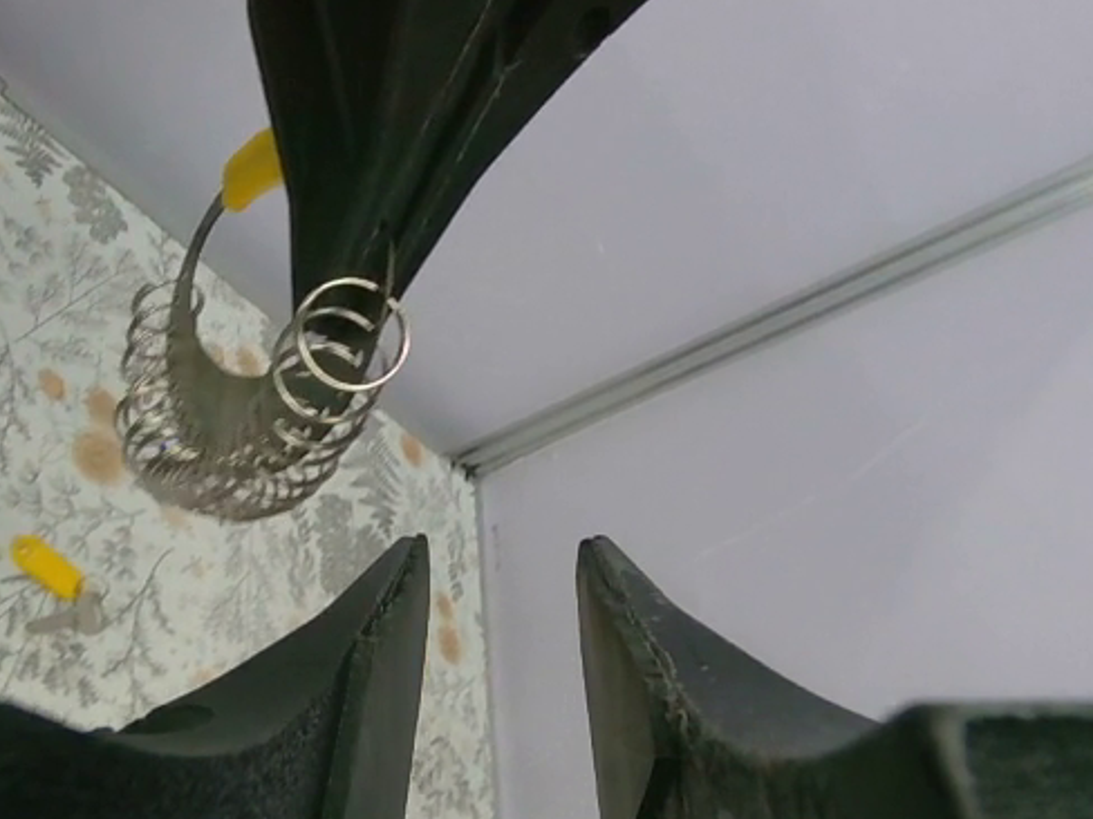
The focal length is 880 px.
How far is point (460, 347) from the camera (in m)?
0.97
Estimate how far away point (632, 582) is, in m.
0.12
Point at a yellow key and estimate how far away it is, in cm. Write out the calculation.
Position in the image: (32, 553)
Opposite edges: (14, 540), (79, 594)
Size in the image = sqrt((79 - 14)^2 + (594 - 540)^2) = 85 px
Actual size: about 4.9 cm
Depth = focal length * actual size / size in the image = 880 * 4.9 / 85 = 50.7 cm
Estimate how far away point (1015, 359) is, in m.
0.80
